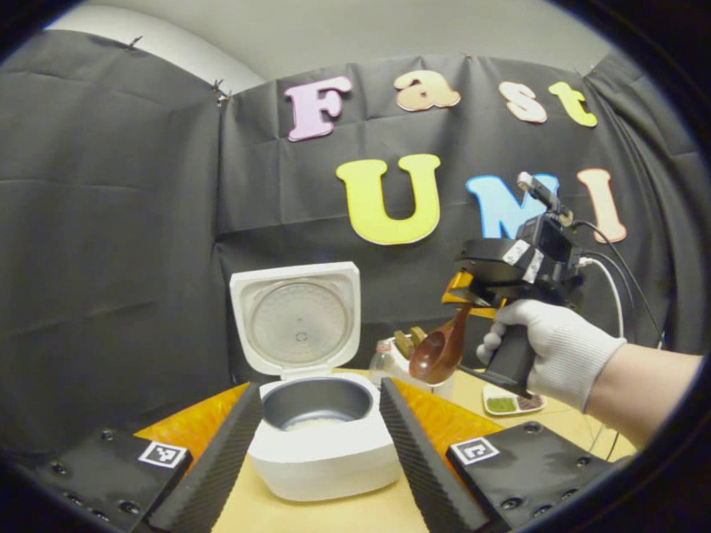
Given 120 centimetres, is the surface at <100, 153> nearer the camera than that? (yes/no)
yes
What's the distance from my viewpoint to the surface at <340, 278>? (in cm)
Roughly 53.2 centimetres from the viewpoint.
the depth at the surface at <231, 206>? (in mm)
Looks like 1004 millimetres.
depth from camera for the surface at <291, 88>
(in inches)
Depth: 37.9 inches.
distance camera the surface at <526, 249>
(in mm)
Around 183 millimetres.
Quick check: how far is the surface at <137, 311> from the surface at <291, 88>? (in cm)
Looks like 121.0 centimetres.
